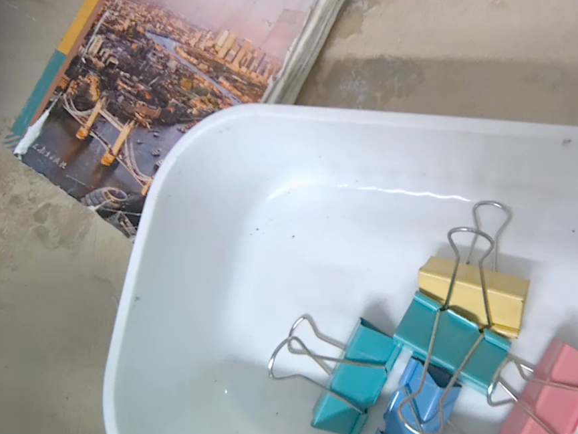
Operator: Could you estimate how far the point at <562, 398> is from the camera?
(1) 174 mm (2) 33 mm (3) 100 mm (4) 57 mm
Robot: 1
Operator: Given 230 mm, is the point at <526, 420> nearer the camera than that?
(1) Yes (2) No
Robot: 1
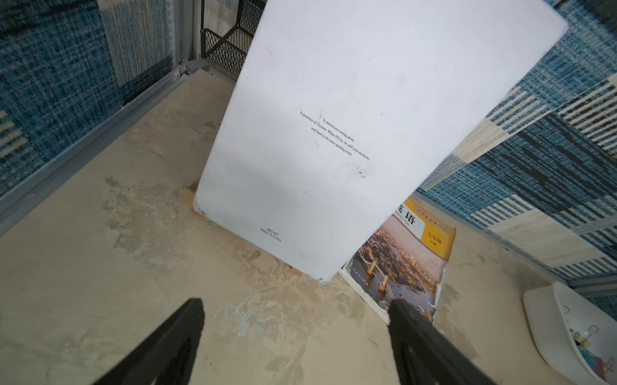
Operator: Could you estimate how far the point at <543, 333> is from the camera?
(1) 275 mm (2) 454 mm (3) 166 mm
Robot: 2
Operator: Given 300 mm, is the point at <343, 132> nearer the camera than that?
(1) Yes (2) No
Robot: 1
